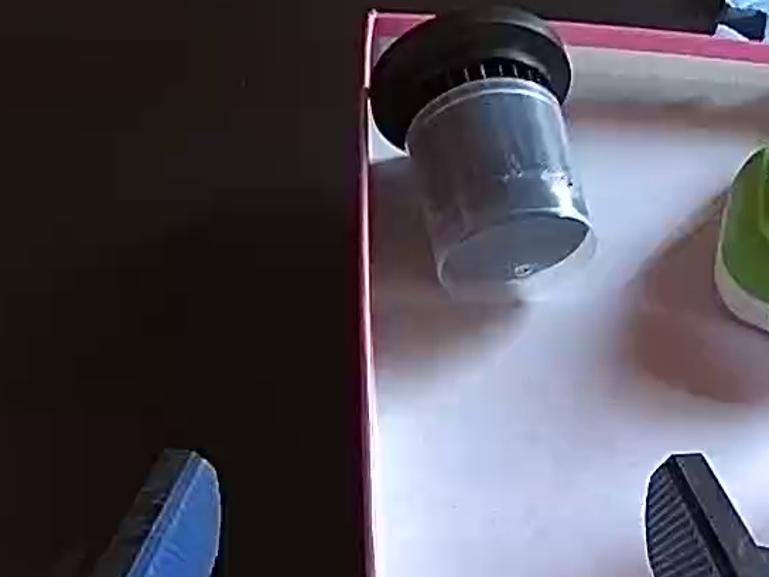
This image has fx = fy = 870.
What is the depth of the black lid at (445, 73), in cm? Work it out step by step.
True span ~ 5.4 cm
Endpoints: (369, 95), (558, 41)
Span in pixels = sqrt((558 - 369)**2 + (95 - 41)**2) = 197 px
Distance = focal length * true span / span in pixels = 870 * 5.4 / 197 = 23.8 cm
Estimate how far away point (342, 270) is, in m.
0.251
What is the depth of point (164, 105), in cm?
29.7
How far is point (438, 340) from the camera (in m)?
0.223
